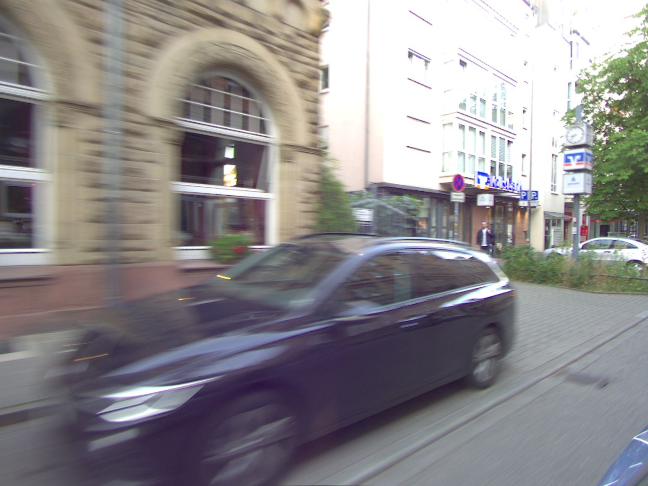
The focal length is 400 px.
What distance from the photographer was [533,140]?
2502 cm

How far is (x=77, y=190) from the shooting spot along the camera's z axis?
4874 mm

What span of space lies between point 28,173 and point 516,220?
79.3 feet

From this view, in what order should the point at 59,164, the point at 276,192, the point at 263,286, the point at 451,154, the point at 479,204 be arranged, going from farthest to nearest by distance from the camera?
the point at 479,204, the point at 451,154, the point at 276,192, the point at 59,164, the point at 263,286

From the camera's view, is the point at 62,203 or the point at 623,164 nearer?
the point at 62,203

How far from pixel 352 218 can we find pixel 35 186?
4.79 metres

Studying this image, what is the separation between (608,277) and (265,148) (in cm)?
992

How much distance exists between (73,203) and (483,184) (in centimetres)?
1691

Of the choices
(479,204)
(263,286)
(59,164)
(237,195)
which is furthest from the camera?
(479,204)

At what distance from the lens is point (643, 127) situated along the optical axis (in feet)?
47.6

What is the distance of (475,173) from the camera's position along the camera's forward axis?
18.4 meters

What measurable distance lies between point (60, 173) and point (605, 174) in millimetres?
19719

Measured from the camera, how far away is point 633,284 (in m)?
10.8

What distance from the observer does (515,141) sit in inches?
860

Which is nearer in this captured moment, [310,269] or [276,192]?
[310,269]

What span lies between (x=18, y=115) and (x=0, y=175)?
90 centimetres

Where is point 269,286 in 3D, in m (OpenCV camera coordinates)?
(-0.57, 0.43, 4.16)

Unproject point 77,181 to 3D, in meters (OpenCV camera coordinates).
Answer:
(-2.99, -0.72, 4.87)

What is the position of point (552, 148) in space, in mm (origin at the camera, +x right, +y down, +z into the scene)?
(14310, -5682, 25088)

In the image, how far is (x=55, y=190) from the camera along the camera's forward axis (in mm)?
4806

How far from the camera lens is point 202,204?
9429mm

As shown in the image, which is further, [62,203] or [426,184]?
[426,184]

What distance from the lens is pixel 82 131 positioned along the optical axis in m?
4.87
